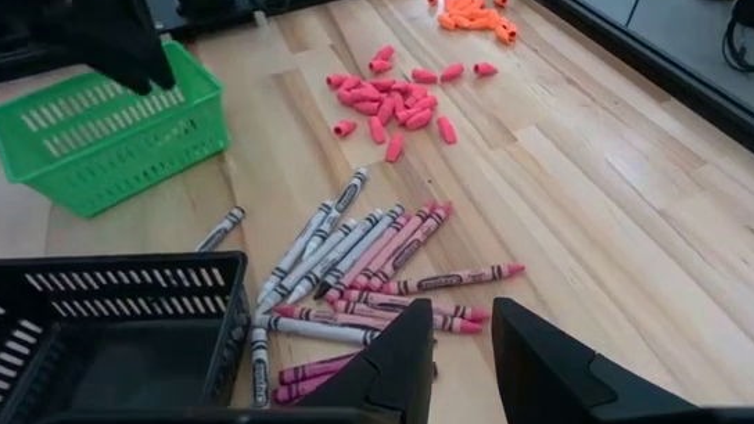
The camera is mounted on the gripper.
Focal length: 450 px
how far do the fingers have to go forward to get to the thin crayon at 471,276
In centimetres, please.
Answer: The thin crayon at 471,276: 16.7 centimetres.
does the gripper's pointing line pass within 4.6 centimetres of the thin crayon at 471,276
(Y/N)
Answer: N
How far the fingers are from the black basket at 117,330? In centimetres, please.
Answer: Roughly 27.0 centimetres.
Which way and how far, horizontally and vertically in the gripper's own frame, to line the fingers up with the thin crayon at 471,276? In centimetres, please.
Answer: The gripper should go 1.9 centimetres to the right and 6.9 centimetres down.
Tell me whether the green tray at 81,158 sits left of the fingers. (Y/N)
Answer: Y
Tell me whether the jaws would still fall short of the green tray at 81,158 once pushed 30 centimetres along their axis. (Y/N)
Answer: N
